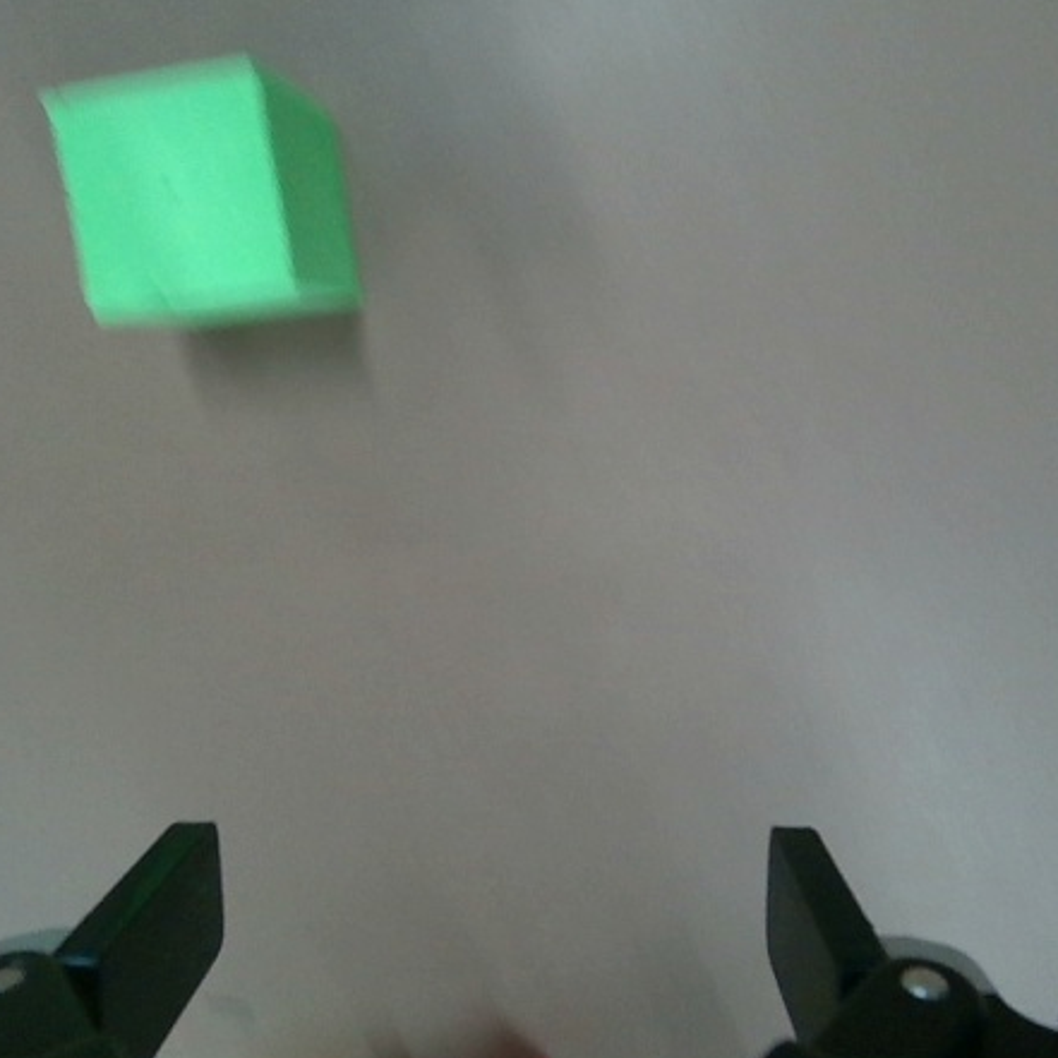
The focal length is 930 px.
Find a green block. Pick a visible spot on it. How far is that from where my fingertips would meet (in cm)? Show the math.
Where the fingertips would meet: at (493, 879), depth ≈ 16.4 cm
Green block: at (200, 169), depth ≈ 25.2 cm
Ahead = object depth - fingertip depth = 25.2 - 16.4 = 8.8 cm
Right of the fingertips ≈ -8.5 cm
Down from the fingertips ≈ -16.0 cm
Straight-line distance = √(ahead² + right² + down²) = √(8.8² + (-8.5)² + (-16.0)²) = 20.1 cm
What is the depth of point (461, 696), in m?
0.345
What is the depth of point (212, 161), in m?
0.251
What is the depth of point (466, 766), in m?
0.351
